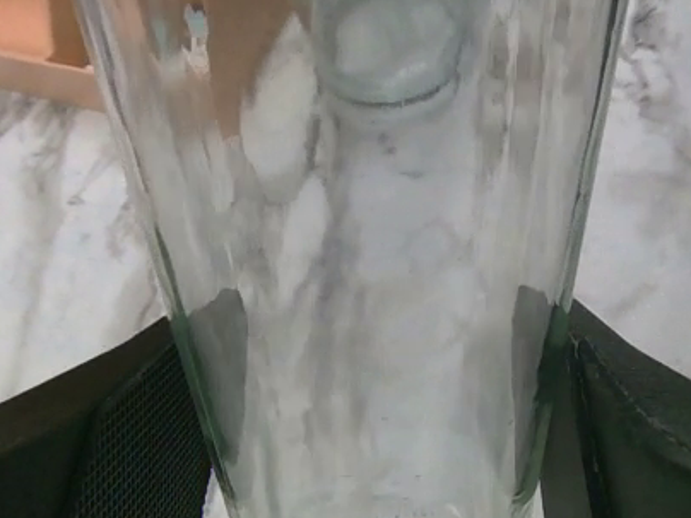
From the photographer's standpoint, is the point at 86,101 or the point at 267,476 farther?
the point at 86,101

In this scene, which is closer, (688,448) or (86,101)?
(688,448)

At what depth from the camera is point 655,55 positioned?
1.118 ft

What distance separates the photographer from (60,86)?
413mm

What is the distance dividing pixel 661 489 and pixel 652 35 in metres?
0.33

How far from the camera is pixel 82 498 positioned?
0.07 meters

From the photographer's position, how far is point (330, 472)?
0.09 metres

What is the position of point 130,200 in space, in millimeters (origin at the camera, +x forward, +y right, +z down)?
(393, -110, -31)

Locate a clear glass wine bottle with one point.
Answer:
(368, 134)

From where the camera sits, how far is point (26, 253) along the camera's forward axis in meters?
0.40

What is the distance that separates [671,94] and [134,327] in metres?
0.28

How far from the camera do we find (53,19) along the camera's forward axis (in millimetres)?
387

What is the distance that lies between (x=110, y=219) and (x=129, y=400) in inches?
12.46

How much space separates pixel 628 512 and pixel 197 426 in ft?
0.21

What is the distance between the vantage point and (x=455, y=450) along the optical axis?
93mm

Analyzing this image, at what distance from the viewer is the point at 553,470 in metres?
0.11

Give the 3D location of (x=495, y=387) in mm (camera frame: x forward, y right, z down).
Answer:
(92, 19, 16)

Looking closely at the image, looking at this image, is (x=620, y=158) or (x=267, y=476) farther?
(x=620, y=158)
